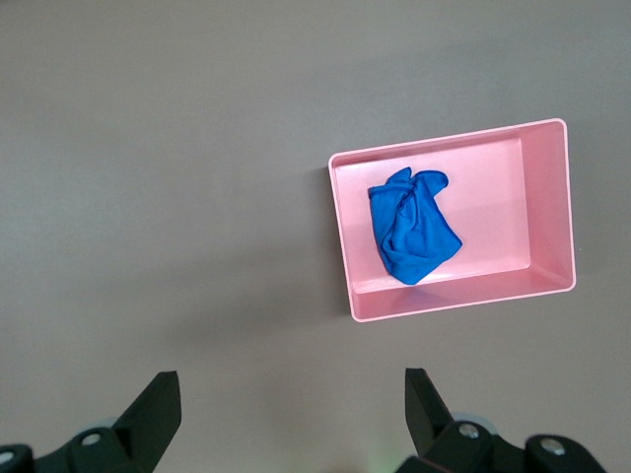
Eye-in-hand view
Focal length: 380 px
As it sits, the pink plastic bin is 0.087 meters tall.
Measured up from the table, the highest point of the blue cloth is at 0.038 meters.
